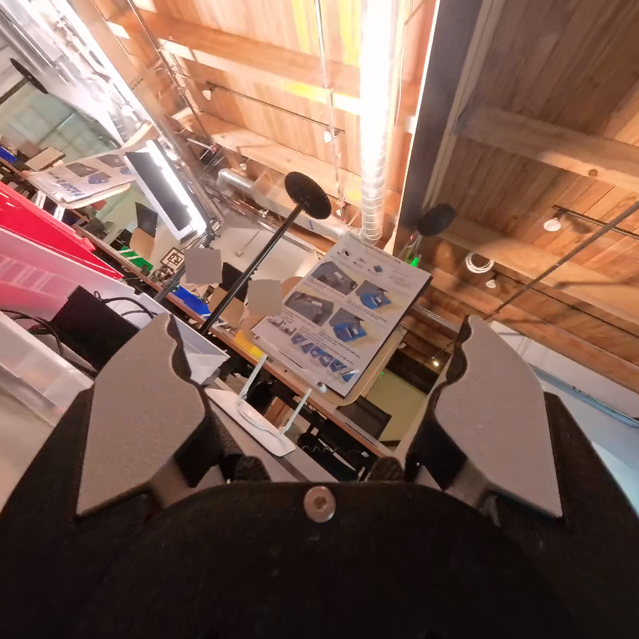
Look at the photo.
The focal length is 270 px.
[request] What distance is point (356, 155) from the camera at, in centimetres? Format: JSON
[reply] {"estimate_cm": 345.8}
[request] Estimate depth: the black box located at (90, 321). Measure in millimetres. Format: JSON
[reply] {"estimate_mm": 372}
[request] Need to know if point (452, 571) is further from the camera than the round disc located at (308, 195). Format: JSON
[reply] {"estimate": false}
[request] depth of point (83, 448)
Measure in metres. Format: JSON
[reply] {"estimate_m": 0.063}
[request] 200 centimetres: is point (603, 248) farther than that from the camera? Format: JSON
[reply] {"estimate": true}
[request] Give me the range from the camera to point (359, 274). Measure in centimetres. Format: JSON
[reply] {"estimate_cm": 75.1}
